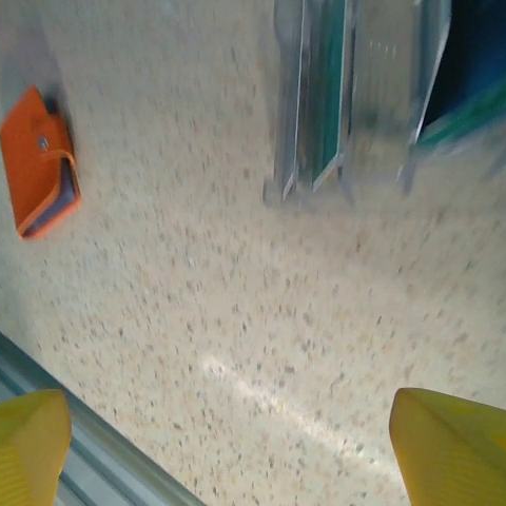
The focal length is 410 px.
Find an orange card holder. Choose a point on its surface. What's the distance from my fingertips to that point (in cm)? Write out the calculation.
Where the fingertips would meet: at (229, 410), depth ≈ 9.3 cm
Orange card holder: at (37, 152), depth ≈ 31.7 cm
Forward = object depth - fingertip depth = 31.7 - 9.3 = 22.4 cm
Right of the fingertips ≈ -14.5 cm
Down from the fingertips ≈ -11.6 cm
Total distance = sqrt(forward^2 + right^2 + down^2) = sqrt(22.4^2 + (-14.5)^2 + (-11.6)^2) = 29.1 cm
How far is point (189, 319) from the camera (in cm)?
25.1
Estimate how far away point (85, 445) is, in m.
0.289
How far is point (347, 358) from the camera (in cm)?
19.8
